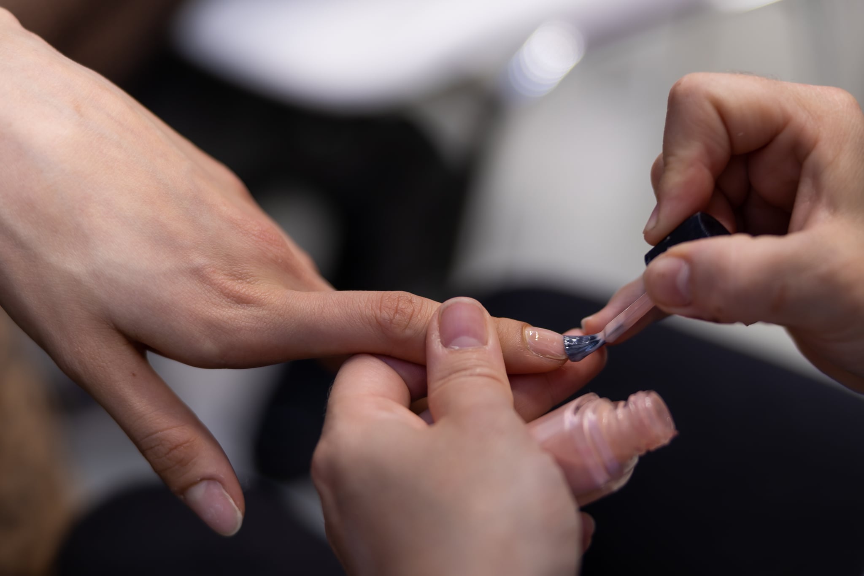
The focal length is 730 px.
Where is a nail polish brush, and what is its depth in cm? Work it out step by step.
Location: (643, 302)
Edge pixels: (574, 361), (711, 216)
Size in the image = sqrt((711 - 574)**2 + (361 - 216)**2) = 199 px
Real size ~ 4.6 cm
Distance = focal length * real size / size in the image = 730 * 4.6 / 199 = 16.9 cm
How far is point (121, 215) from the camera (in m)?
0.169
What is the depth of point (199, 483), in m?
0.172
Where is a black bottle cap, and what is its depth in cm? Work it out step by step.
Location: (689, 233)
Edge pixels: (645, 254), (717, 221)
Size in the image = sqrt((717 - 645)**2 + (254 - 221)**2) = 79 px
Real size ~ 1.7 cm
Distance = focal length * real size / size in the image = 730 * 1.7 / 79 = 15.7 cm
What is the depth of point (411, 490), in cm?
13.6
